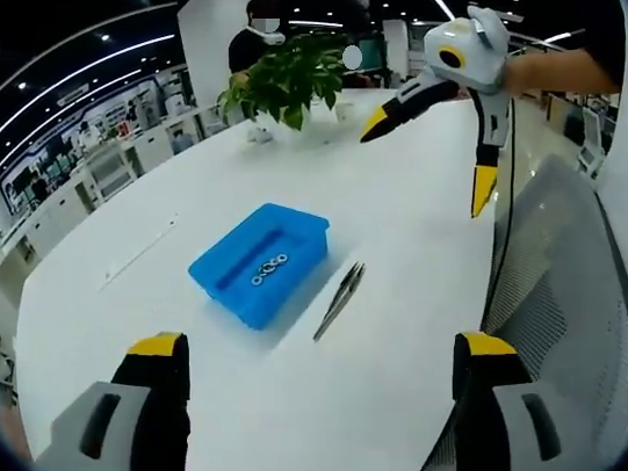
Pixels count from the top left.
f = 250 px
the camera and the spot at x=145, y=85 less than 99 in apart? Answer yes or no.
no
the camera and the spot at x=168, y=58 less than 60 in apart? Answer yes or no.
no
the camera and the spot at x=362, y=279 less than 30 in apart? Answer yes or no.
yes
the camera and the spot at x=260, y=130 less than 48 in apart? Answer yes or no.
yes
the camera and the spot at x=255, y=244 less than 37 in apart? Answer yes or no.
yes
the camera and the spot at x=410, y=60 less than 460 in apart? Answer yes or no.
yes
